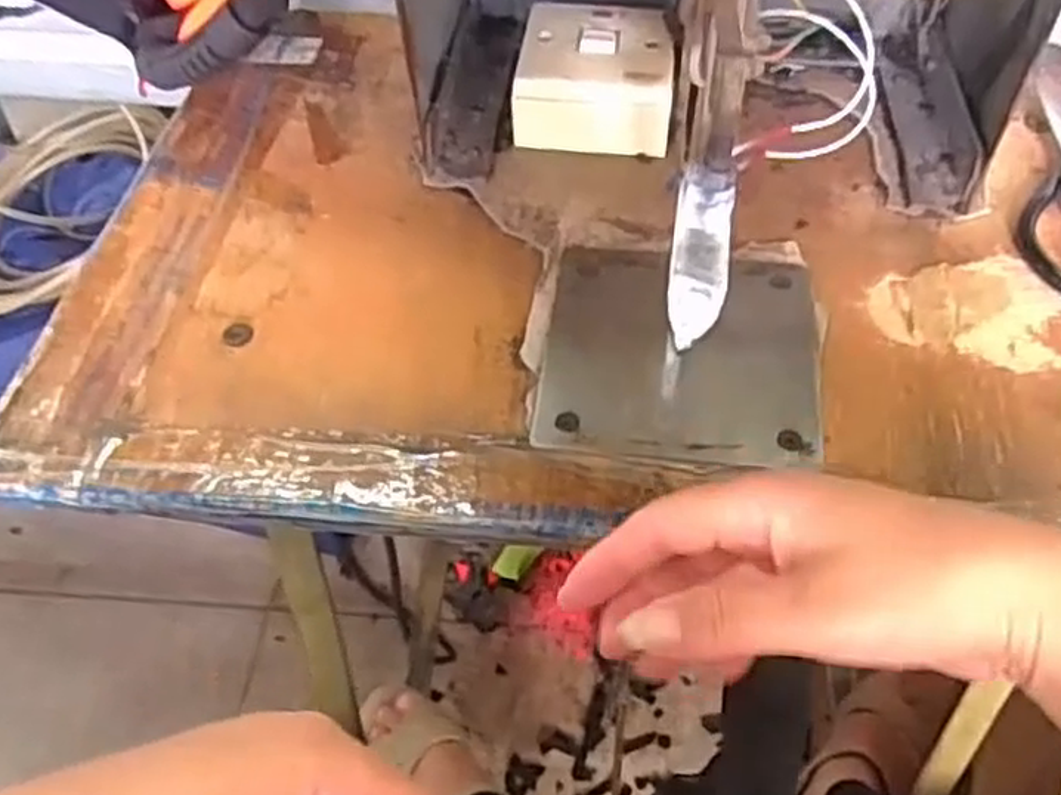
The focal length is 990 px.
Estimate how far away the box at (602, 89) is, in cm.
56.9
